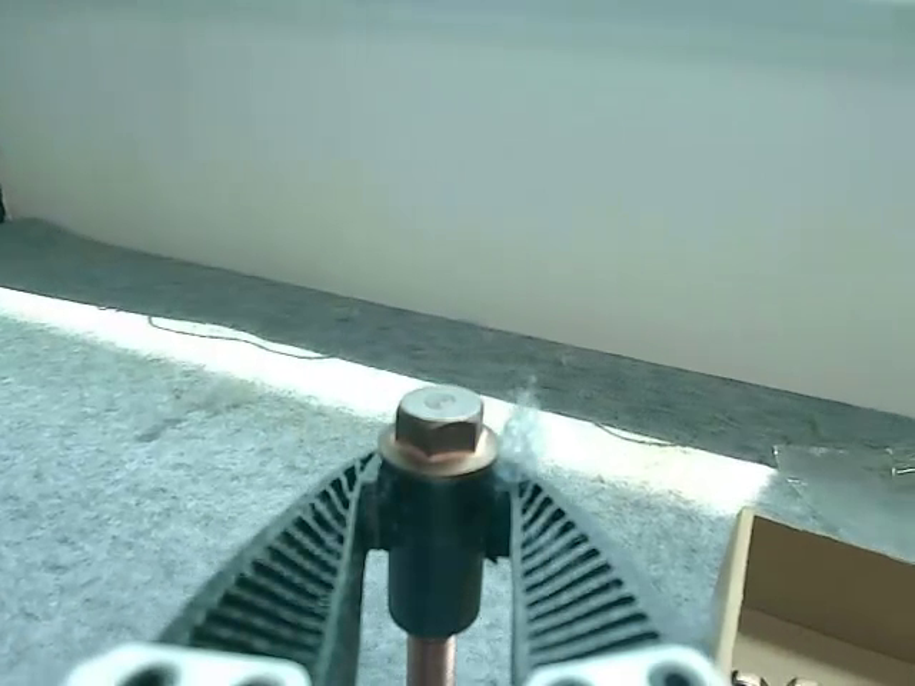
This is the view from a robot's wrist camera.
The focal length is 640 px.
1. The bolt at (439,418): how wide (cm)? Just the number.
1.6
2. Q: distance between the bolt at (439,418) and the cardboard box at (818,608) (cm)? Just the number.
23.3
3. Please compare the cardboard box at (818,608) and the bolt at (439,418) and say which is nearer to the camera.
bolt
